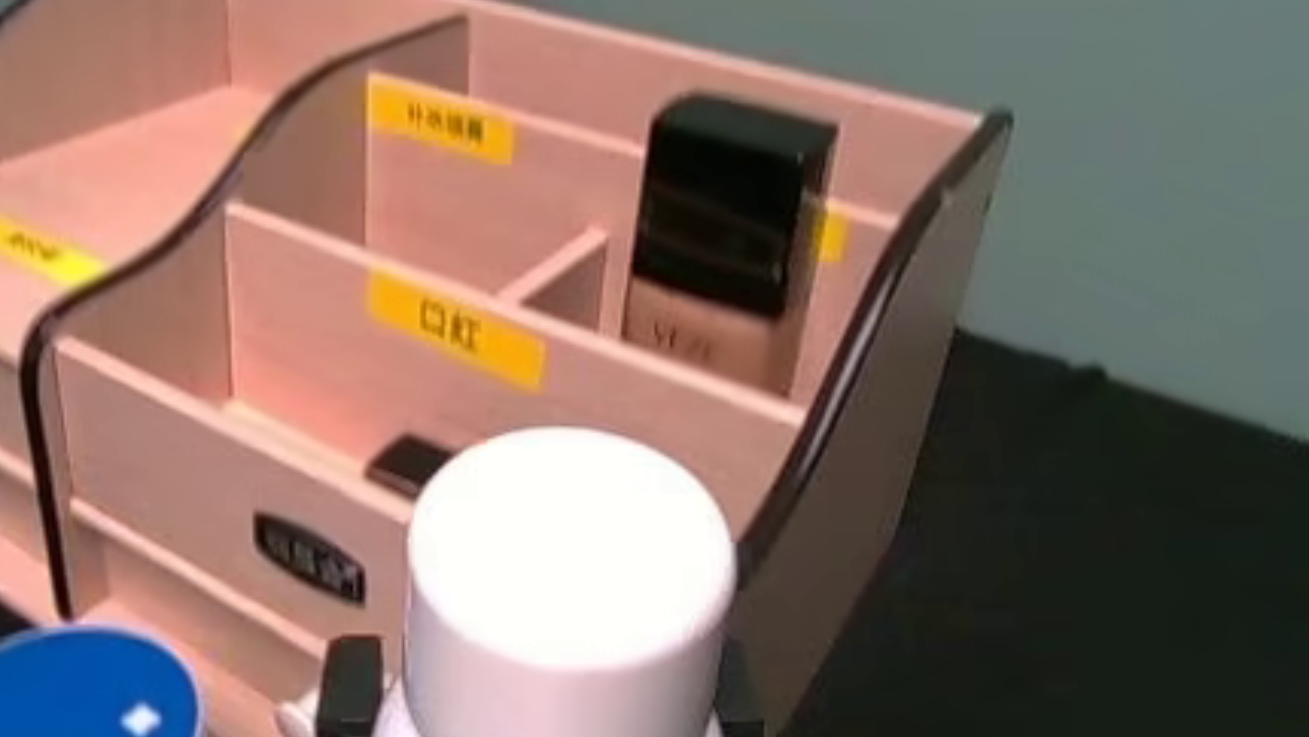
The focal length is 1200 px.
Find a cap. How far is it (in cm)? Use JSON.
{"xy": [570, 558], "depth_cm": 12.1}
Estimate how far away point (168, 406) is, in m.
0.259
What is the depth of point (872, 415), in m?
0.263
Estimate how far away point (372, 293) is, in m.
0.290
